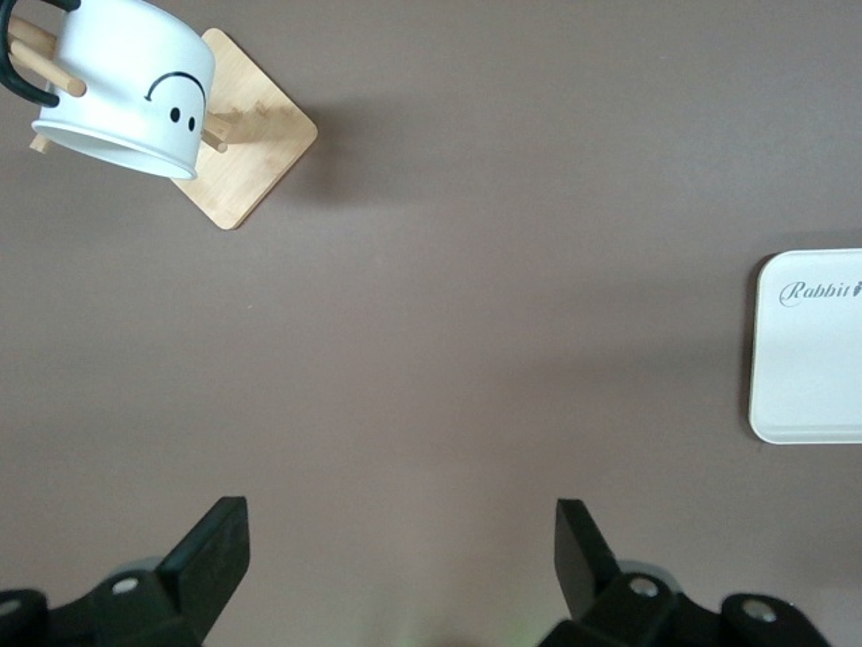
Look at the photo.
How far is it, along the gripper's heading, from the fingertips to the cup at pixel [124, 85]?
16.3 cm

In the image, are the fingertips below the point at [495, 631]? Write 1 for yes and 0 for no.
0

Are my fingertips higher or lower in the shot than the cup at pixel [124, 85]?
lower

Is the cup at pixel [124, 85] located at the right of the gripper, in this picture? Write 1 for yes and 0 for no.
0

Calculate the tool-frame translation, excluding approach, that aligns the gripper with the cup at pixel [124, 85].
17.6 cm to the left, then 19.5 cm up

